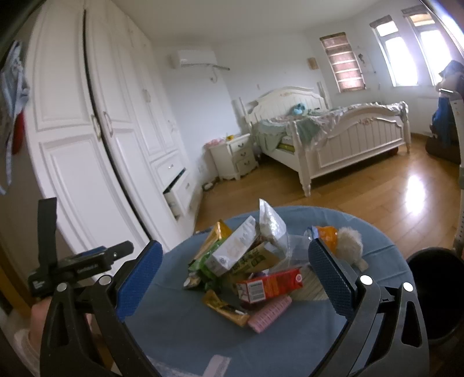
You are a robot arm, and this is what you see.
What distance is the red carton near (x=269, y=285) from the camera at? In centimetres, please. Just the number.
23.1
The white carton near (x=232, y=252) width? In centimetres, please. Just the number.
3.8
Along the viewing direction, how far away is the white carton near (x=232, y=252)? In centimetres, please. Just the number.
27.7
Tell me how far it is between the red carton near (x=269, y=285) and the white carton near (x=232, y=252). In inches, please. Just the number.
3.2
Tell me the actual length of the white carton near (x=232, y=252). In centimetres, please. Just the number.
11.1
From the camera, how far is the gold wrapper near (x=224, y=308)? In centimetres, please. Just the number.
24.4
